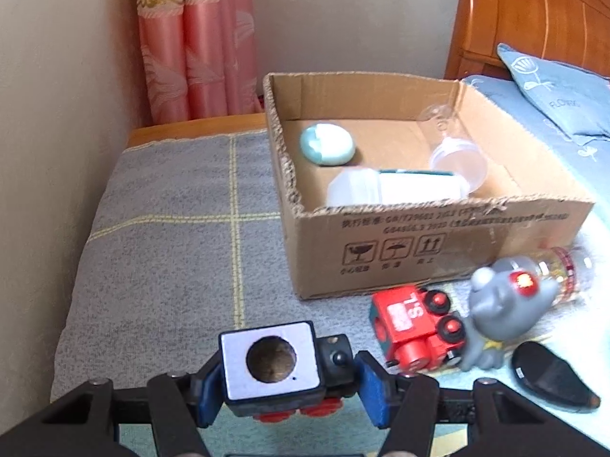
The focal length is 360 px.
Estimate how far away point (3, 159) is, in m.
0.18
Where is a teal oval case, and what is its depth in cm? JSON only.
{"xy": [327, 143], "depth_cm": 31.1}
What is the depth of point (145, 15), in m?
0.38
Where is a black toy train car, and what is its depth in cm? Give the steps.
Location: (272, 365)
Edges: (223, 379), (352, 364)
Apparent size = sqrt((352 - 223)^2 + (379 - 364)^2) = 130 px
Actual size ≈ 4.6 cm
Depth = focal length * actual size / apparent size = 360 * 4.6 / 130 = 12.7 cm
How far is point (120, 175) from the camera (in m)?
0.33
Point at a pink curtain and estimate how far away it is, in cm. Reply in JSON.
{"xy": [198, 36], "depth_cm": 42.5}
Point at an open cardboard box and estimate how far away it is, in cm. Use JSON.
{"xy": [437, 234], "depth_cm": 21.1}
